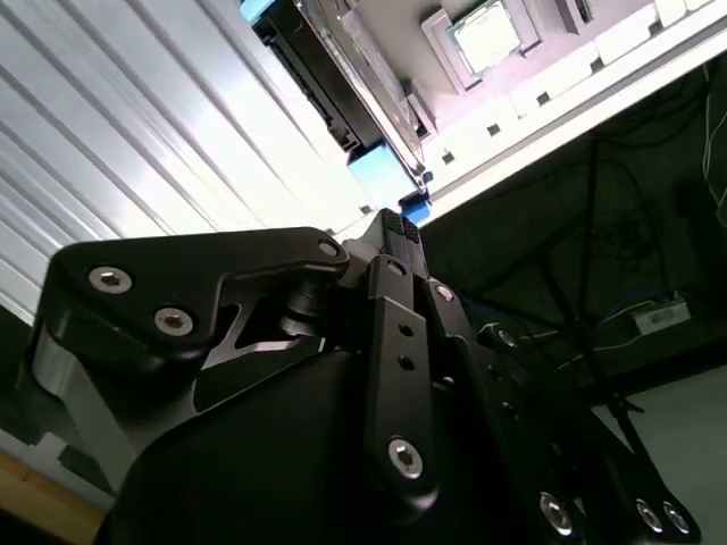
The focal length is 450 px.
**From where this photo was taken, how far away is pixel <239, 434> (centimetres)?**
6.5 cm

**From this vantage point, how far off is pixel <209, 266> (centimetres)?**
8.8 cm

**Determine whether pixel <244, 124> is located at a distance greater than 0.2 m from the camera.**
Yep

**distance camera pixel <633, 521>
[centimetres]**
7.8 cm

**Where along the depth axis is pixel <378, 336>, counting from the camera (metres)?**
0.089 m

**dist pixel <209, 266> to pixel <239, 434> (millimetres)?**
36 mm

